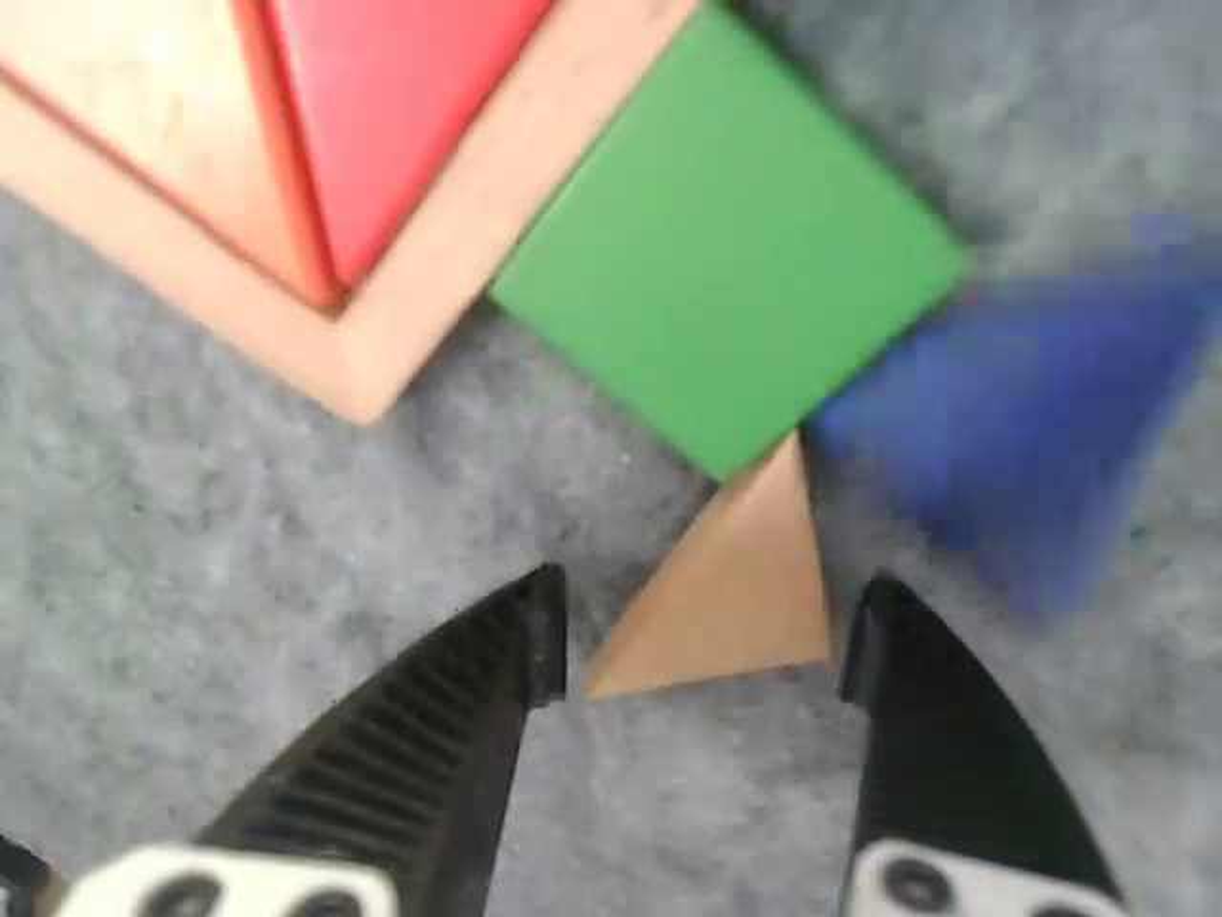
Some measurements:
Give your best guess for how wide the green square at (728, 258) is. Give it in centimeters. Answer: 3.6cm
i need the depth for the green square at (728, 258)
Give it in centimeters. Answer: 8.7cm
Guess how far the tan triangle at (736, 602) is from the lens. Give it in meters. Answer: 0.106m
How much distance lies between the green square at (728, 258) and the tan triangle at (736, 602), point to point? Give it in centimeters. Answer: 4.3cm
